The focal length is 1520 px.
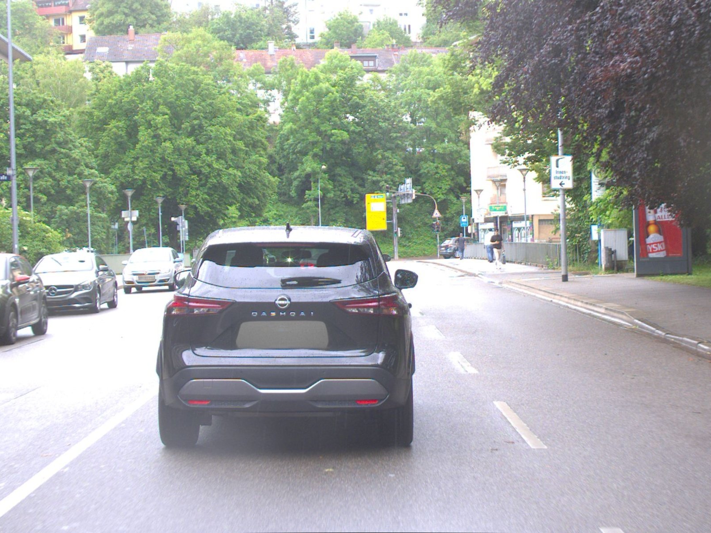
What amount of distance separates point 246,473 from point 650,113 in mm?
18770

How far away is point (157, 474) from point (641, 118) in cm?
1902

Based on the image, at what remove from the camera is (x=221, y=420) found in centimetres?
999

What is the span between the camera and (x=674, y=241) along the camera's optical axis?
135 ft

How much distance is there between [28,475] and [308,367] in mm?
1958

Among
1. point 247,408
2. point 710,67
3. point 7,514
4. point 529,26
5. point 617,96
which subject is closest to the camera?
point 7,514

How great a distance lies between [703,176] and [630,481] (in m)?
27.1

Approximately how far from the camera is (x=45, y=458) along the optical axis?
10759mm

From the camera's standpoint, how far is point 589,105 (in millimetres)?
29764

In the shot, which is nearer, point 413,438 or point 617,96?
point 413,438

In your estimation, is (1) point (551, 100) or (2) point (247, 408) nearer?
(2) point (247, 408)

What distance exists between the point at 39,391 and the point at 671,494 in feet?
26.9

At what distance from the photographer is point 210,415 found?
10011 millimetres

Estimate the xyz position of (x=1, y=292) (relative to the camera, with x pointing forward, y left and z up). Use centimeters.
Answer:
(2436, 564, -42)

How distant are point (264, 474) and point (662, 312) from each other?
16.7 metres

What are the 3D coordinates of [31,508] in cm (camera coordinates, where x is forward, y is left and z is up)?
(868, 185, -137)

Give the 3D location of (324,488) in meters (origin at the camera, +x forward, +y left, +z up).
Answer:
(9.39, 0.19, -1.36)

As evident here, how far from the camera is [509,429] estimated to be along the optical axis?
1200cm

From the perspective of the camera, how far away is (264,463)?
1009 cm

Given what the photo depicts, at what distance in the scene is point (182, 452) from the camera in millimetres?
9910

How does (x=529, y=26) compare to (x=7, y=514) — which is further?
(x=529, y=26)

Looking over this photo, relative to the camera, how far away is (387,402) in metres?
10.00

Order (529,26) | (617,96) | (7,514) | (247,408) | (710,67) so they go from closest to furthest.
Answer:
(7,514)
(247,408)
(710,67)
(617,96)
(529,26)
